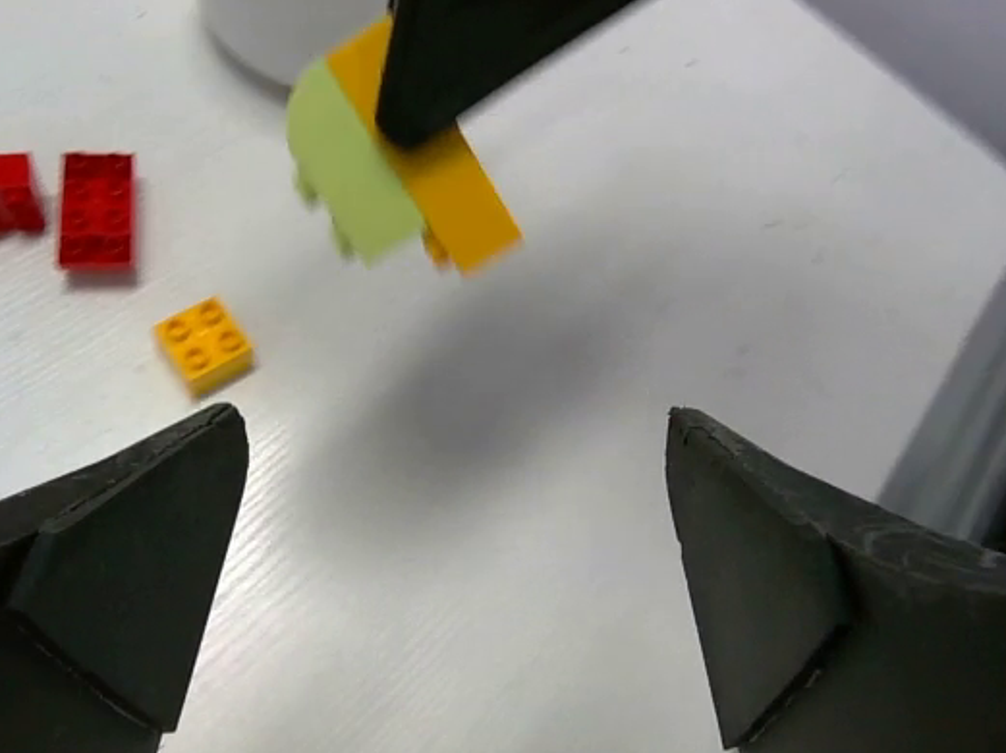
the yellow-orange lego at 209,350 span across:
31 mm.
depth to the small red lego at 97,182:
354 mm.
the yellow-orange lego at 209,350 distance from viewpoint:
331 mm.
